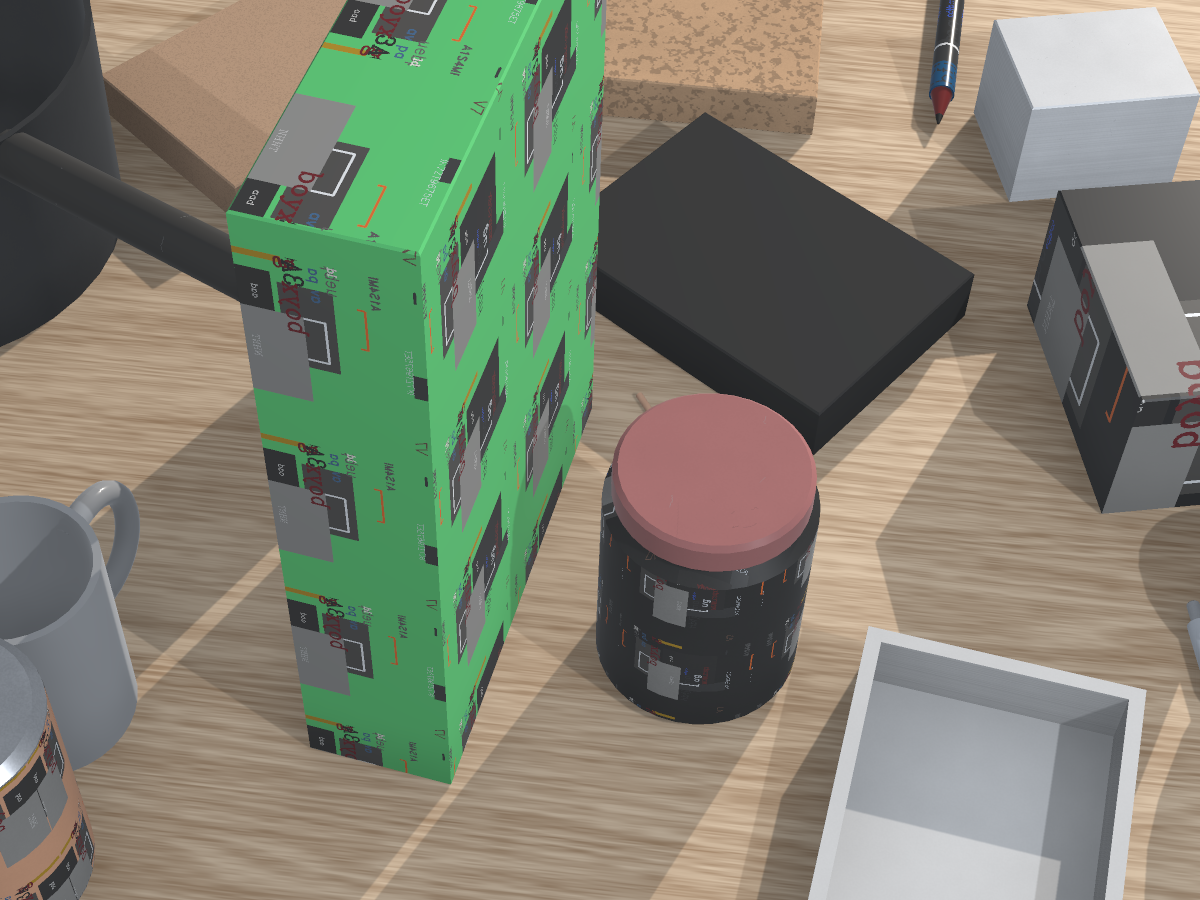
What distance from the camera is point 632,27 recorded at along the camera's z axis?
106.8cm

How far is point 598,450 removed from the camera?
922 millimetres

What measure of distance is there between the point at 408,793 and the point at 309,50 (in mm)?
421

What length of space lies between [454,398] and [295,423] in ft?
0.17

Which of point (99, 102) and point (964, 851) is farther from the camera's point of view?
point (99, 102)

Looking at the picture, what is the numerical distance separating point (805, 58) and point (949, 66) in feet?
0.26

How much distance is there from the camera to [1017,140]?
1.01m

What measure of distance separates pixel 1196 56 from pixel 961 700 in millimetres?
444

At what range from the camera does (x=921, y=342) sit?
3.124 ft

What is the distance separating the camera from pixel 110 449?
0.92m

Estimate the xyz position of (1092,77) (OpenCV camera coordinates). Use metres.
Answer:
(0.238, -0.180, 0.997)

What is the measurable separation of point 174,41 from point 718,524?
0.46m

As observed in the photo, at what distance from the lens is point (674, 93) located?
104.5 centimetres

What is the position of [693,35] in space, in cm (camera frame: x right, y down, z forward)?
(4.8, -21.4, 106.5)

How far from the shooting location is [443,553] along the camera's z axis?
2.304 ft

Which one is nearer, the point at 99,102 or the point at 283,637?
the point at 283,637

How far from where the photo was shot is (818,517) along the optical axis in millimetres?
776

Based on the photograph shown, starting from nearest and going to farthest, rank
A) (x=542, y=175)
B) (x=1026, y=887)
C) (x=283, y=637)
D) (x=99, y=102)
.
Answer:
(x=542, y=175)
(x=1026, y=887)
(x=283, y=637)
(x=99, y=102)

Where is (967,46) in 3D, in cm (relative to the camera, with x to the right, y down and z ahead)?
(19.7, -21.6, 110.5)

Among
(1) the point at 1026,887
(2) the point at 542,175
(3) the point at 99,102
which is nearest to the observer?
(2) the point at 542,175

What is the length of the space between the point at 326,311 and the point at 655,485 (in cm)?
18.6

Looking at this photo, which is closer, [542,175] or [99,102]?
[542,175]

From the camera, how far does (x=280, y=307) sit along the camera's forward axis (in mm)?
618
